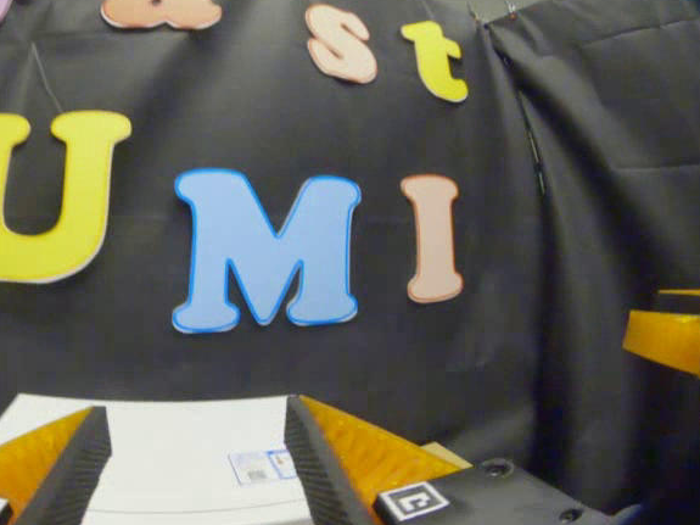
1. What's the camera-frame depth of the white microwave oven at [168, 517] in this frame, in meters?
0.257 m
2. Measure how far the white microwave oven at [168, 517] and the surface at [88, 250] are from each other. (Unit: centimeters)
46.7 cm
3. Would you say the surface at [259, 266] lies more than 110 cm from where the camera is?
no
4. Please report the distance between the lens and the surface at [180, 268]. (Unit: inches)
23.8 in
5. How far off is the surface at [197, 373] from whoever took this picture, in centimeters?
62.8 cm
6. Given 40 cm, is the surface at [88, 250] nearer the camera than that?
no
